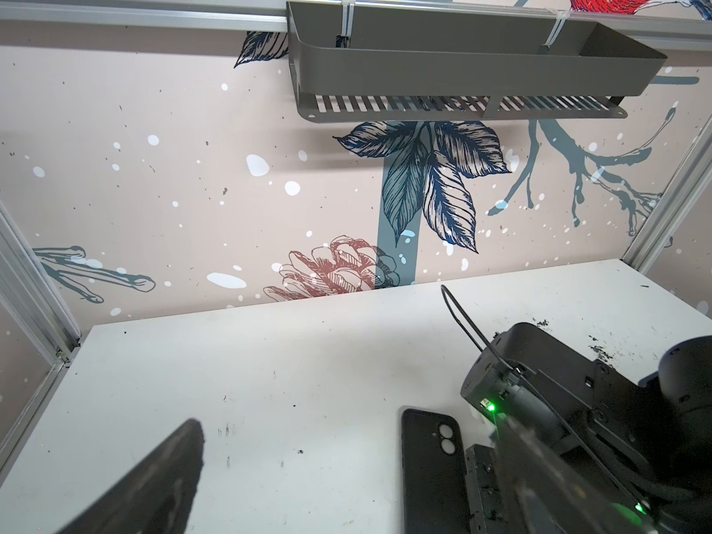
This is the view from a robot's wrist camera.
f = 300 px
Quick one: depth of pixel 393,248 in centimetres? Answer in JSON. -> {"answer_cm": 58.5}
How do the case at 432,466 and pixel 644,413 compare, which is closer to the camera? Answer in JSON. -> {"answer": "pixel 644,413"}
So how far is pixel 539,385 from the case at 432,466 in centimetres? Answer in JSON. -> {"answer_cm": 23.7}
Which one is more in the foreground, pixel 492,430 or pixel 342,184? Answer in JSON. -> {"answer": "pixel 492,430"}
